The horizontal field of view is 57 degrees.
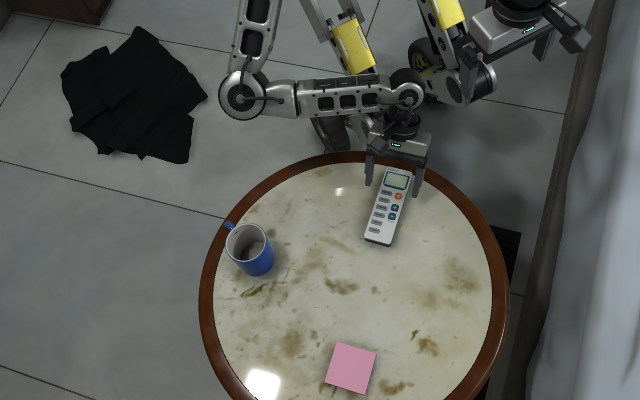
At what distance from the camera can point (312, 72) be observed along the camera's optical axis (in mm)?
2006

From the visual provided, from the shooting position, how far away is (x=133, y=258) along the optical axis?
1.80 m

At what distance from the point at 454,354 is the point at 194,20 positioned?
161.4 centimetres

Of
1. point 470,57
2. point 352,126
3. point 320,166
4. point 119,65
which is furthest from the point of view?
point 119,65

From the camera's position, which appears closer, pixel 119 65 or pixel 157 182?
pixel 157 182

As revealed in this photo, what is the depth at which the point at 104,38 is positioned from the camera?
2.20m

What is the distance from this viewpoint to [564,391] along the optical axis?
1.09 metres

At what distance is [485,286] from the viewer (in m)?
1.11

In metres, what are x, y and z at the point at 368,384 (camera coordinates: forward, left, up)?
(1.062, -0.087, -0.331)

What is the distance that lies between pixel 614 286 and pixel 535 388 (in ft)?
0.89

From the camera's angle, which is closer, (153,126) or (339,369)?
(339,369)

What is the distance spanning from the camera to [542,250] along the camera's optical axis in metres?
1.40

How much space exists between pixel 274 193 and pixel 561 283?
652mm

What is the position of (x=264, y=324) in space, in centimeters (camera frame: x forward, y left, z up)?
(113.3, 10.6, -23.8)

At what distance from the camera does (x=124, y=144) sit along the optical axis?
194.4 centimetres

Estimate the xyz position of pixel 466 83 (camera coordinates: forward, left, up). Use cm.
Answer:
(79.9, -19.8, 15.7)

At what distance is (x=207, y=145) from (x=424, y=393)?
117.0 cm

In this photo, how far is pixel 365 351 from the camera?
1.08 meters

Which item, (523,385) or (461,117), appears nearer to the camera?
(523,385)

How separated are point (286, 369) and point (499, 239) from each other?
832 mm

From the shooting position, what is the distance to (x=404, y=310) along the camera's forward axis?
1110 mm

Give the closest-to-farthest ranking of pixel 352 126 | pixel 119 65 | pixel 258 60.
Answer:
pixel 258 60
pixel 352 126
pixel 119 65

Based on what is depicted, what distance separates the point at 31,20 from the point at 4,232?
0.89 meters
